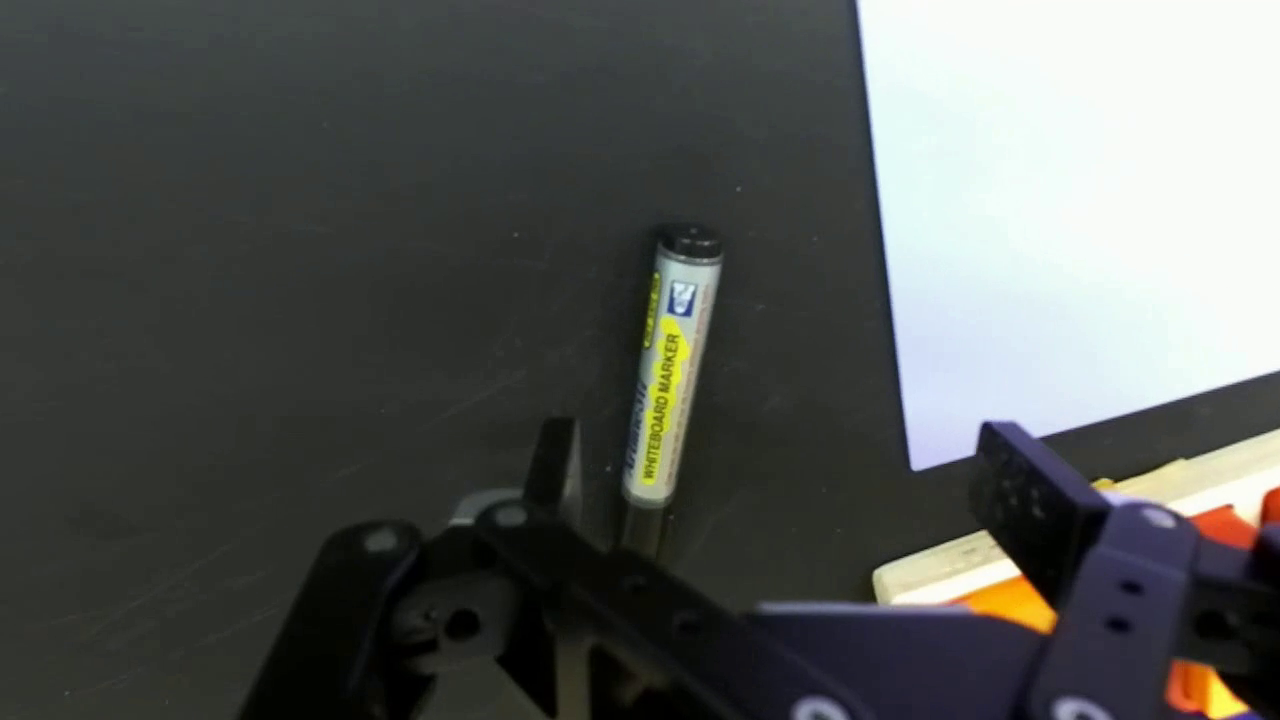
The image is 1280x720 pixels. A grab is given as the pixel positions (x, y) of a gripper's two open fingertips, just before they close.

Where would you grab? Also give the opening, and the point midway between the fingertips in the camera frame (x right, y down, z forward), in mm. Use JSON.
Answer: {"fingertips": [[596, 391], [716, 398]], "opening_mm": 39, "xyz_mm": [4, 10, 236]}

